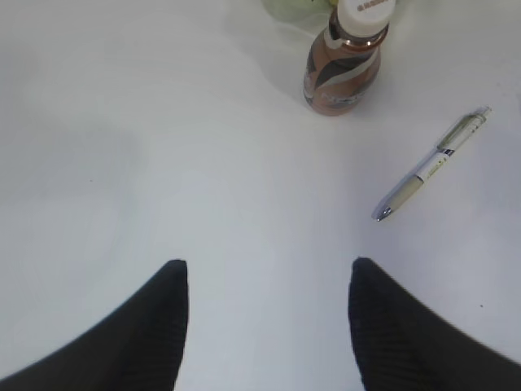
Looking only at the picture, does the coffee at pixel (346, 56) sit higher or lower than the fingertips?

Higher

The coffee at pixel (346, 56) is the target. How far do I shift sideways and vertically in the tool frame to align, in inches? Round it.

Right 2 in, then up 2 in

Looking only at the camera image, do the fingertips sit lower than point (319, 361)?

No

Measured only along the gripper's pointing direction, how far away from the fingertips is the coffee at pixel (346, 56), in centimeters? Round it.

18 cm

